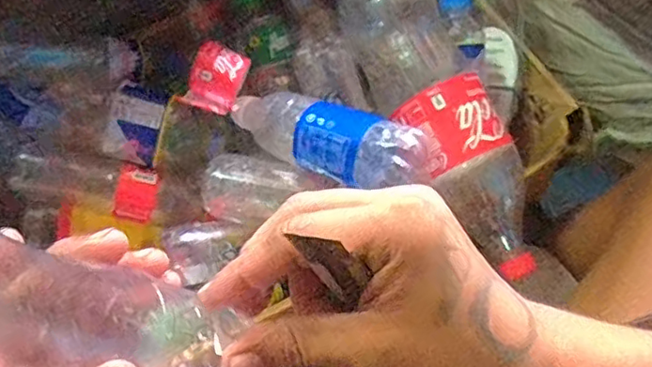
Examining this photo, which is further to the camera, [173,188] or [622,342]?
[173,188]

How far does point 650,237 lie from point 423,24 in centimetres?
28.3

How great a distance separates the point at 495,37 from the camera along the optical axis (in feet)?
2.157

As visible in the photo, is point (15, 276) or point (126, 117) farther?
point (126, 117)

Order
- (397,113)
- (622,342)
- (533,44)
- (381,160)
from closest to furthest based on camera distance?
(622,342), (381,160), (397,113), (533,44)

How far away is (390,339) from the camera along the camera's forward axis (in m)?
0.225

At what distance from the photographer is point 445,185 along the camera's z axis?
52.2 centimetres

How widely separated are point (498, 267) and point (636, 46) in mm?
337

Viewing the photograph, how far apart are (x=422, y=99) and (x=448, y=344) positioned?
0.323 m

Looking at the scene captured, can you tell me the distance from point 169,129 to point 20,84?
0.160 m

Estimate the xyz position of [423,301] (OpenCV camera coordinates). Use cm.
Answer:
(3.6, 4.4, 22.1)

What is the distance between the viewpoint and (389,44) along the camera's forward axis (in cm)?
55.8

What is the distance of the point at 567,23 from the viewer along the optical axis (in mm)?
714

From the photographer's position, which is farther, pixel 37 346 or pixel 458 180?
pixel 458 180

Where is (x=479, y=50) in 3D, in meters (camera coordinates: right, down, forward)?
(0.155, -0.135, 0.604)

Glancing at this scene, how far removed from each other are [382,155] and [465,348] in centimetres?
26.4

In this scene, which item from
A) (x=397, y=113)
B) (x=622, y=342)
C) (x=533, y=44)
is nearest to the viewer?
(x=622, y=342)

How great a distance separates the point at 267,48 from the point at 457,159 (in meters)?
0.220

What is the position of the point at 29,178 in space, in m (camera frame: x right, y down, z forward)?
(-0.266, -0.004, 0.538)

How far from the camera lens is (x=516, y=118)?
0.667m

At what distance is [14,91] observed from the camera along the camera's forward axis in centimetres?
57.5

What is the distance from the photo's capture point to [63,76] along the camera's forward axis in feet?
1.913

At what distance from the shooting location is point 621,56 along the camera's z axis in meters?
0.701
